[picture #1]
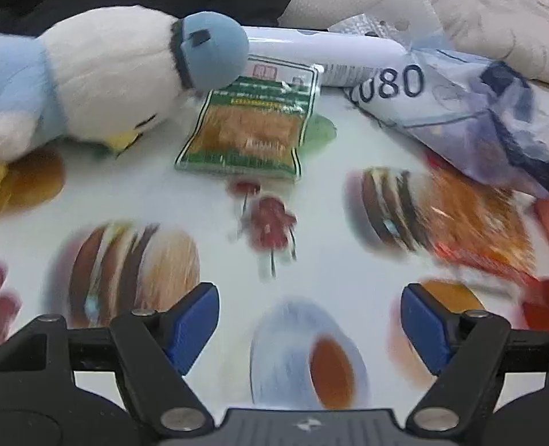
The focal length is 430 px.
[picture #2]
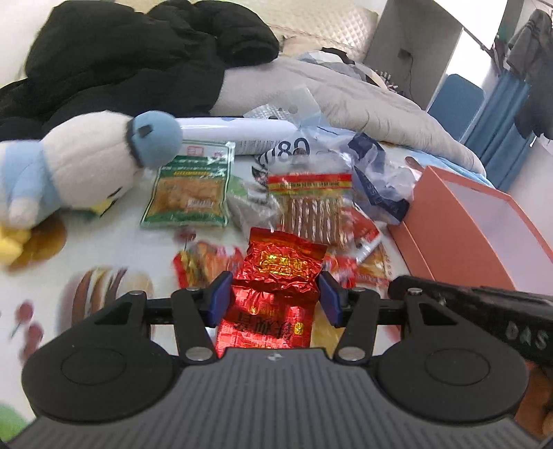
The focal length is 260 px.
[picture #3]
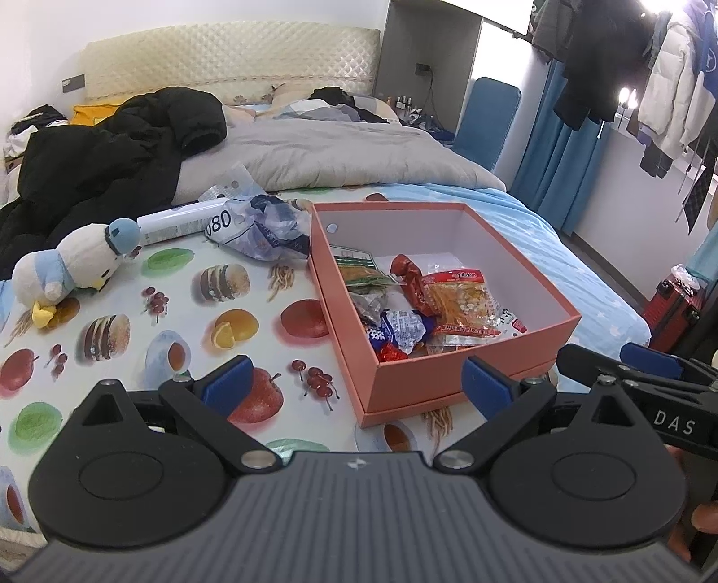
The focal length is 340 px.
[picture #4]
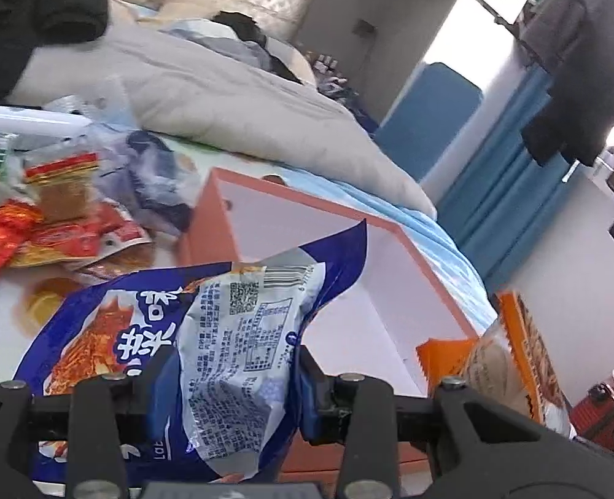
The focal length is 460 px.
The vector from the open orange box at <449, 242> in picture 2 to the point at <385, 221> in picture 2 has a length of 10.2 cm.
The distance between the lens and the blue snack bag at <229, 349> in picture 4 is 13.2 cm.
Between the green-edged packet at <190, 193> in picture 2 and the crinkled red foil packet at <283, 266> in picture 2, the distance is 18.5 cm.
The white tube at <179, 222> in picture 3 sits 57.3 cm from the camera.
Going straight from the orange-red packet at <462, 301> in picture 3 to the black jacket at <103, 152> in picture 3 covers 78.0 cm.
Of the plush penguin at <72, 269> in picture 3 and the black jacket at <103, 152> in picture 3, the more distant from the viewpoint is the black jacket.
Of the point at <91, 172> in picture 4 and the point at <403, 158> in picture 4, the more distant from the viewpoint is the point at <403, 158> in picture 4.
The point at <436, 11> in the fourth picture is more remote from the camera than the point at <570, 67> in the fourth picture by 61.6 cm.
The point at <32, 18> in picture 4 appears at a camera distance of 61.8 cm.
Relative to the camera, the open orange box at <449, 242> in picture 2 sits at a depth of 25.2 cm.
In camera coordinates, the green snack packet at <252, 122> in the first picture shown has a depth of 35.7 cm.
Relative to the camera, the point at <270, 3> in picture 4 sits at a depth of 186.4 cm.
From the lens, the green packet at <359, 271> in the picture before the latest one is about 52.2 cm away.
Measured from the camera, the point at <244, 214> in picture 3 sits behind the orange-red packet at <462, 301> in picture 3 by 8.5 cm.
